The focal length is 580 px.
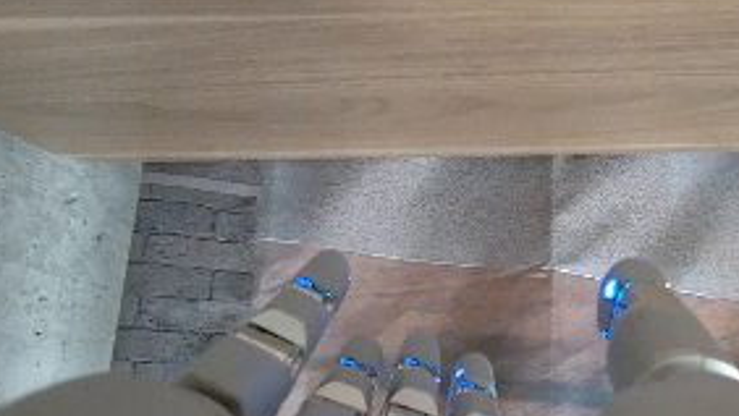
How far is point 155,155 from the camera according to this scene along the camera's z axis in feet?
1.74

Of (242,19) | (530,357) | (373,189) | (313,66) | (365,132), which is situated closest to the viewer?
(242,19)

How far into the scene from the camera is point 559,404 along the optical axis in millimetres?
396

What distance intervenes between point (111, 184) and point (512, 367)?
1.184 feet

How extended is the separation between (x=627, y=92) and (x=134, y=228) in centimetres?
39.3

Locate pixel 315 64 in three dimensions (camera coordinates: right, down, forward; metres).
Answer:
(-0.025, -0.072, 0.367)

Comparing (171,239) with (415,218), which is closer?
(415,218)

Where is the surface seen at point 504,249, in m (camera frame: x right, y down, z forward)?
(0.104, 0.029, 0.440)

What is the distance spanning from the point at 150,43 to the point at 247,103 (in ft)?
0.22

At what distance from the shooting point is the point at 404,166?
1.601 feet

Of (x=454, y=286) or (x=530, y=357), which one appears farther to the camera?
(x=454, y=286)

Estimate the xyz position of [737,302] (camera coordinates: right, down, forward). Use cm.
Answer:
(28.0, 6.2, 39.0)

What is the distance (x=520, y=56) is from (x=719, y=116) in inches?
5.90

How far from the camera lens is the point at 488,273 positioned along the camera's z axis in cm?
44.0

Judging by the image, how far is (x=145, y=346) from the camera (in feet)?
1.60

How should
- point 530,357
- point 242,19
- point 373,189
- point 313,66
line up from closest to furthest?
point 242,19, point 313,66, point 530,357, point 373,189

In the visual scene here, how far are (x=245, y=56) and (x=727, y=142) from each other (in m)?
0.32

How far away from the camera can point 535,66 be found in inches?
13.26

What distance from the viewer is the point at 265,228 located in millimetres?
497

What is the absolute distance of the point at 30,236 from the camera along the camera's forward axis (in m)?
0.53

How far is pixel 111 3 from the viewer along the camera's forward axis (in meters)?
0.34

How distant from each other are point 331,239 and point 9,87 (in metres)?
0.21

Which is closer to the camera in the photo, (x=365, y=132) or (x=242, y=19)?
(x=242, y=19)
